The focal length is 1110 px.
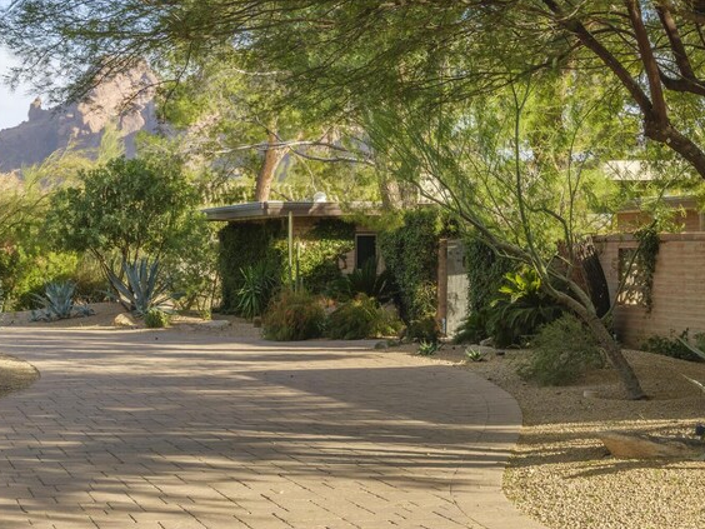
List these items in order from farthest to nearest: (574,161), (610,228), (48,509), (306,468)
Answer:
(610,228)
(574,161)
(306,468)
(48,509)

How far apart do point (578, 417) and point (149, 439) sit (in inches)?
171

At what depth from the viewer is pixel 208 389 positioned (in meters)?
14.1

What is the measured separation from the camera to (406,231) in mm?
23323

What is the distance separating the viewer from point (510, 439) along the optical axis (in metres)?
10.1

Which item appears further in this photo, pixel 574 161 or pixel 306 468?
pixel 574 161

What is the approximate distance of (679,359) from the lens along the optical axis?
15.6m

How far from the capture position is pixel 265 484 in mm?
8145

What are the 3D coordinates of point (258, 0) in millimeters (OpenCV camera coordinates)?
(-813, -2273, 9554)

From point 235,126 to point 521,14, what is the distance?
24.9 metres

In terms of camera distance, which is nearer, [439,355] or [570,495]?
[570,495]

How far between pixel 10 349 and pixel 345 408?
974 cm

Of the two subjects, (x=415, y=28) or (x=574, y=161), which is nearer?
(x=415, y=28)

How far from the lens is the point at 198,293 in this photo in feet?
103

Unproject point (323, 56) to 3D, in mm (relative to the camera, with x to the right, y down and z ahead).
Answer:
(-295, -2085, 11142)

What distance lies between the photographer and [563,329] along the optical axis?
47.8 feet

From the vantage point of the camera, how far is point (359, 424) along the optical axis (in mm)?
11258

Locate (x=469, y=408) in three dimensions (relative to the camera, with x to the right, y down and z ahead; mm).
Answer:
(1303, 1603, 12351)

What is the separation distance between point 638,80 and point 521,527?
778cm

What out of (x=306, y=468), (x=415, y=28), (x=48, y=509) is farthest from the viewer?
(x=415, y=28)

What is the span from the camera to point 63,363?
17.7 metres

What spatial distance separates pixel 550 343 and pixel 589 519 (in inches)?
283

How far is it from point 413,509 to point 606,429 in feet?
10.5
